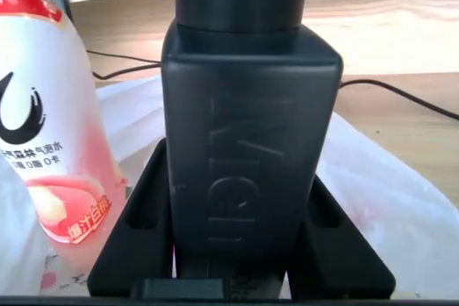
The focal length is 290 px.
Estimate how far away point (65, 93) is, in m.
0.140
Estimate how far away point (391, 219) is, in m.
0.154
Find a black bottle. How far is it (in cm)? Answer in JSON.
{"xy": [252, 69], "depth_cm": 5.4}
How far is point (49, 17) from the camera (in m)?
0.132
